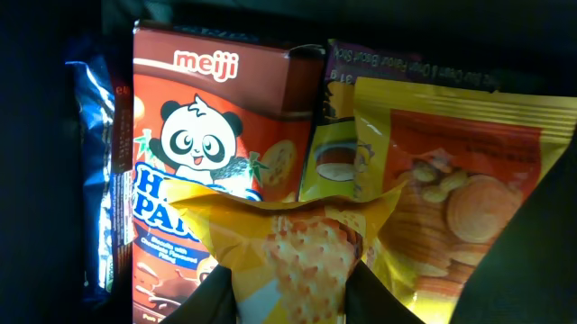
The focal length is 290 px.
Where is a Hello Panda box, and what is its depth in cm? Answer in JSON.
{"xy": [225, 89], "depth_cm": 10.3}
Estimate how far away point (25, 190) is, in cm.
11.9
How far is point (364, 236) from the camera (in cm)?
7.4
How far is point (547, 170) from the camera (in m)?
0.087
